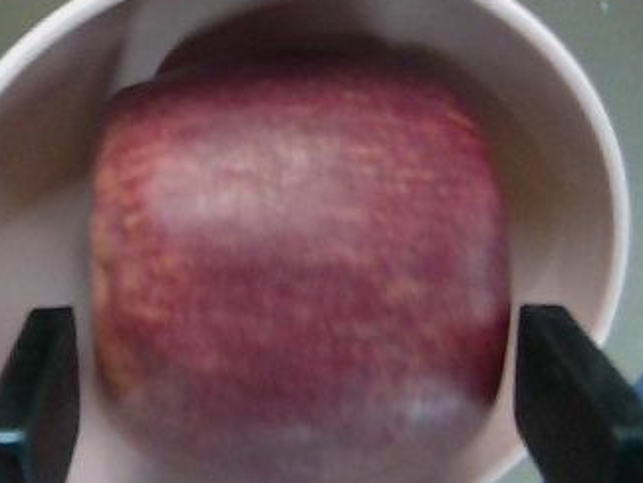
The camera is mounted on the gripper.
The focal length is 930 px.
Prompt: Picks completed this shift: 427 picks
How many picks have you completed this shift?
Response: 427 picks

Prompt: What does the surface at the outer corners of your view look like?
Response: It is a plain grey-green surface.

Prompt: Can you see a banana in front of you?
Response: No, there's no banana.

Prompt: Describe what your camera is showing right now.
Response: A red apple sits in a pale, round bowl-like container, with two dark gripper fingers reaching in from the left and right.

